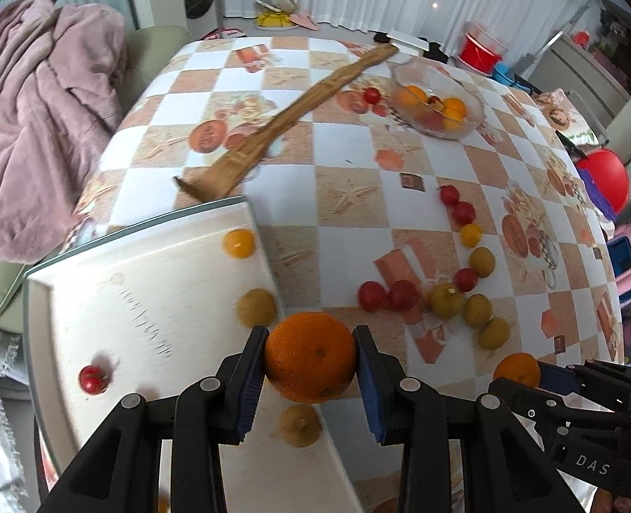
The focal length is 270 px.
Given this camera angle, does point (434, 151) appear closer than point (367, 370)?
No

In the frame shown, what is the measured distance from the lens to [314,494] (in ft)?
0.435

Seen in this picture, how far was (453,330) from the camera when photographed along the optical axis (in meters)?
0.194

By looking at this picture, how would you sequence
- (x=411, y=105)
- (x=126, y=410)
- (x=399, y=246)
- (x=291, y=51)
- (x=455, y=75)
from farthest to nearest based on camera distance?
(x=455, y=75) > (x=291, y=51) > (x=411, y=105) > (x=399, y=246) > (x=126, y=410)

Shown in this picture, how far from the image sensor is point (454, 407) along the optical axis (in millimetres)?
67

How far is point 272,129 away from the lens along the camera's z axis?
0.249 m

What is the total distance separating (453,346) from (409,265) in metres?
0.077

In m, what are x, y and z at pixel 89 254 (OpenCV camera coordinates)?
(-0.169, -0.003, 0.152)

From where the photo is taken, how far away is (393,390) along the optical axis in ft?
0.245

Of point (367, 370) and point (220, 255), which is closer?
point (367, 370)

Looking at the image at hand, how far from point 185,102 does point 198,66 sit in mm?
99

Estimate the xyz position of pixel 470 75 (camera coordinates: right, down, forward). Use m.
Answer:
(0.312, -0.365, 0.391)

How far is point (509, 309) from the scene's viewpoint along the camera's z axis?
0.675 ft

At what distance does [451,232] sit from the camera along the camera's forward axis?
231 mm

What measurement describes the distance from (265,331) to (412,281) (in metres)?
0.140

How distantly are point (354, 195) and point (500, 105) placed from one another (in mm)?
407

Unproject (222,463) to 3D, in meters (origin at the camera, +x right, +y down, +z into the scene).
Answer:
(-0.061, 0.137, 0.134)

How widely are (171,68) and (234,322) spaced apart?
38.7 centimetres

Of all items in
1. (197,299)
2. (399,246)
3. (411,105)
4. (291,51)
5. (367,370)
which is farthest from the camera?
(291,51)

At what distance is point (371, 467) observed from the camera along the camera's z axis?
148 millimetres

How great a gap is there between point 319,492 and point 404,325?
13.9 cm

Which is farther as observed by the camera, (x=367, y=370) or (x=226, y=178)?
(x=226, y=178)

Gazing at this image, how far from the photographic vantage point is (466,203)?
0.224m
